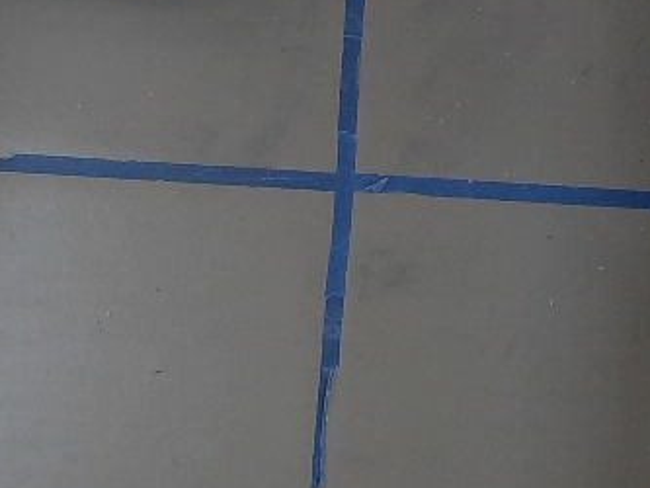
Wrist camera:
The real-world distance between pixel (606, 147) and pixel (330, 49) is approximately 15.6 cm.
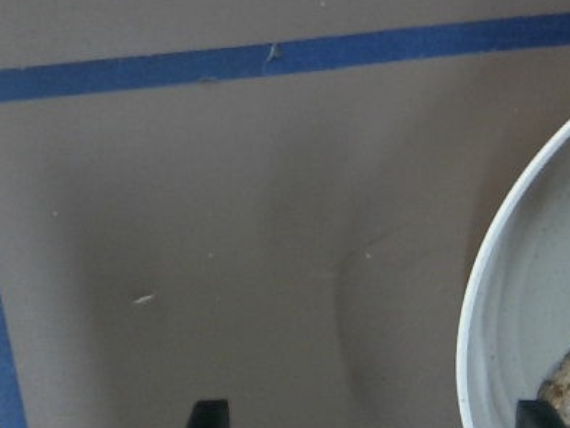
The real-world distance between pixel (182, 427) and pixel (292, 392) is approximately 4.0 cm.
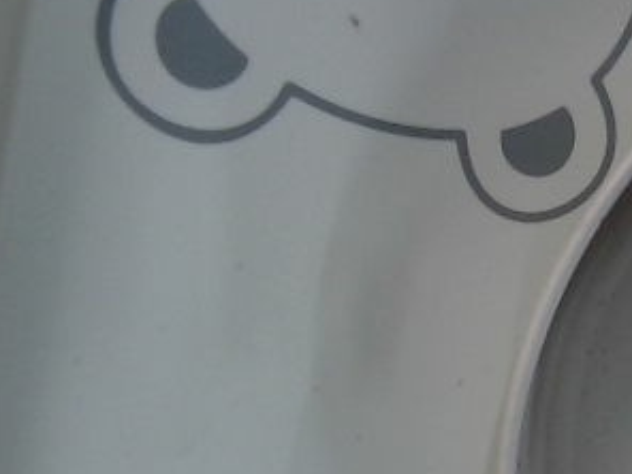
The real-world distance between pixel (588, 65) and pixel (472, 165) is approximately 3.2 cm.
